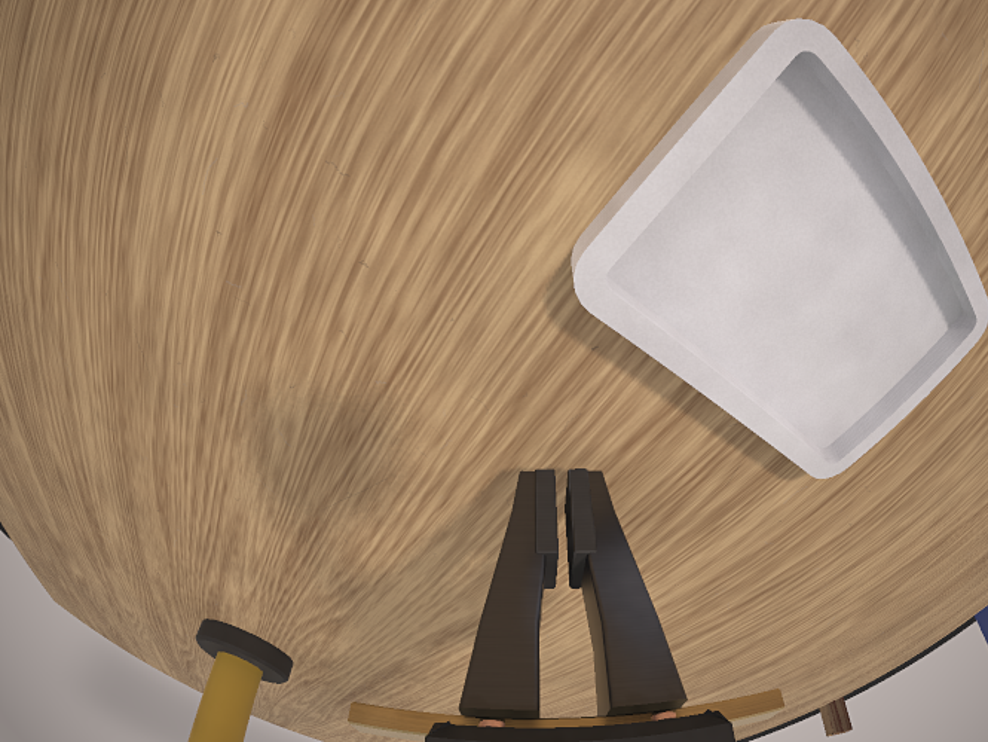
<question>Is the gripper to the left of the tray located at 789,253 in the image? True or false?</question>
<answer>True.</answer>
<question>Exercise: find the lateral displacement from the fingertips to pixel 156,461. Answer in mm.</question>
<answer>194 left</answer>
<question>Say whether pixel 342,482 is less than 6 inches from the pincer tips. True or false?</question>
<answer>True.</answer>
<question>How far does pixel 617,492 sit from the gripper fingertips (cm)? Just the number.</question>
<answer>3.1</answer>
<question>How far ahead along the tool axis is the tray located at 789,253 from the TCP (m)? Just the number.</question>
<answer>0.007</answer>
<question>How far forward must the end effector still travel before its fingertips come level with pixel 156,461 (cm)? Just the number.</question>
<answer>1.7</answer>
